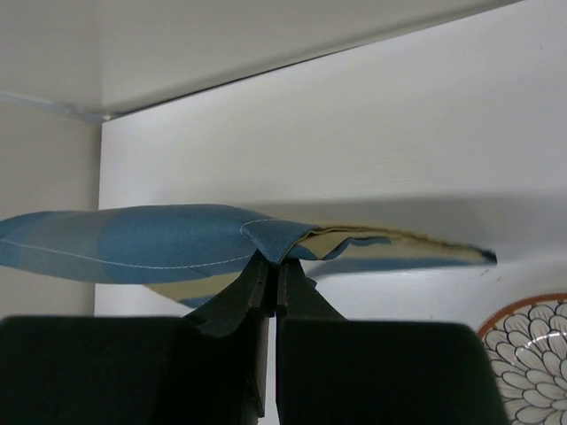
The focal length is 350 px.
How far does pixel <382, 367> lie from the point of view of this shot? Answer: 3.0 centimetres
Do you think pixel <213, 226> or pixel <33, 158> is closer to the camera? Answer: pixel <213, 226>
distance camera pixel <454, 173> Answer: 40.0 centimetres
